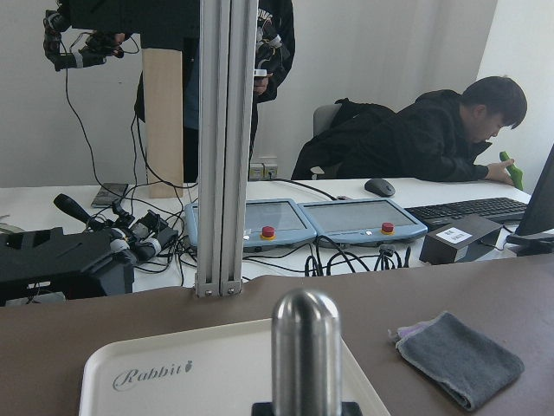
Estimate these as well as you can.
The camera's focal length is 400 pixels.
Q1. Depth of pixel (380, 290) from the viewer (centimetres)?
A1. 64.9

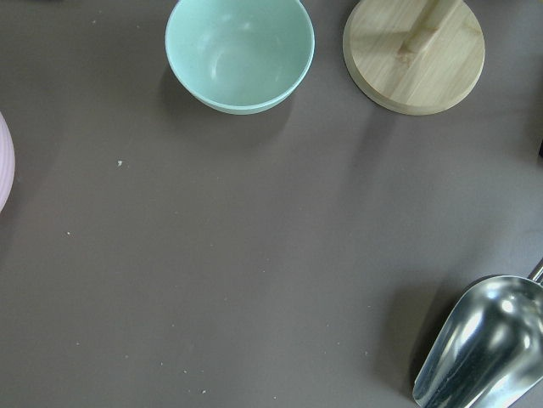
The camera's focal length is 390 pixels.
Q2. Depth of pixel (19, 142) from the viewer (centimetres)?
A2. 38.7

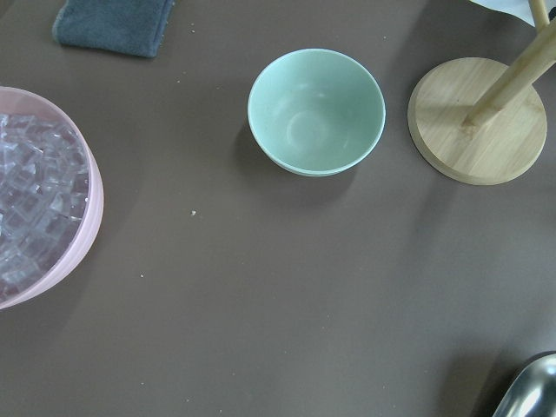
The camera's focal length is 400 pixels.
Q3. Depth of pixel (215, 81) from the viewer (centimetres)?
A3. 46.4

